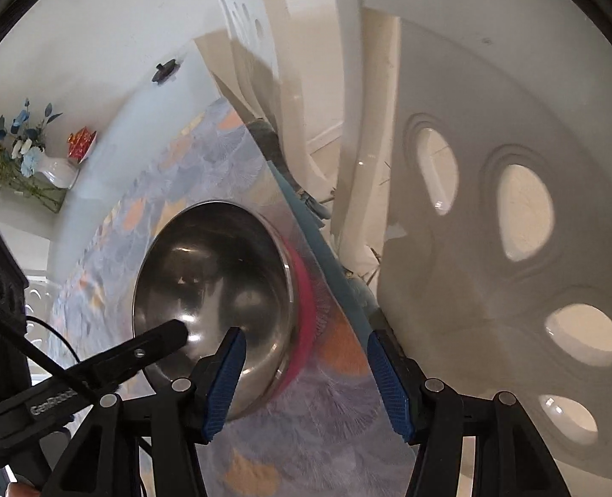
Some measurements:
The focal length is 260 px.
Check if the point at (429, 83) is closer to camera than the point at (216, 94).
yes

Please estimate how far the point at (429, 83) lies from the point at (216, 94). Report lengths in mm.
324

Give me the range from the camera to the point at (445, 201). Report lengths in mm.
143

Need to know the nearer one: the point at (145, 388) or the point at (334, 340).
point at (334, 340)

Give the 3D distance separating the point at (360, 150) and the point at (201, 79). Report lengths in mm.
357

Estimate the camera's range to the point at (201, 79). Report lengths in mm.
367

